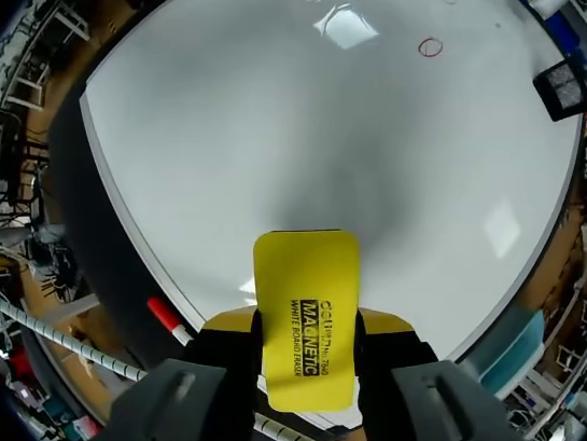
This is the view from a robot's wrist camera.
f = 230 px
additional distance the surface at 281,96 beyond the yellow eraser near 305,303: 0.074m
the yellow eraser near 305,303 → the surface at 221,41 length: 0.240m
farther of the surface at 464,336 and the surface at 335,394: the surface at 464,336
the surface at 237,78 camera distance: 0.168m
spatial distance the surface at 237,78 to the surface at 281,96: 0.047m
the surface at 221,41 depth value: 0.167m
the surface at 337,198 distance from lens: 0.166m
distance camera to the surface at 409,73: 0.155m
